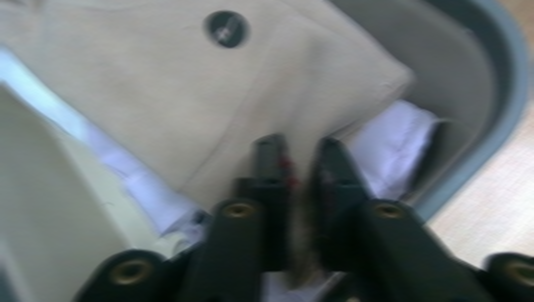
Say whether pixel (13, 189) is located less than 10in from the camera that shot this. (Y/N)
Y
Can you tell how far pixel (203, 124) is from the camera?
about 4.6in
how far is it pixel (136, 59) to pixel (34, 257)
about 3.9in
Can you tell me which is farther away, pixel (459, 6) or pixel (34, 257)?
pixel (34, 257)
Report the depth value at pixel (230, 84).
about 4.7in
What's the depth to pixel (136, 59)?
about 4.9in
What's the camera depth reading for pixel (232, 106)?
about 4.6in
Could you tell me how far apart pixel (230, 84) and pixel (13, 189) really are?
about 5.1in
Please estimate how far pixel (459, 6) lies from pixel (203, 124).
about 3.7in
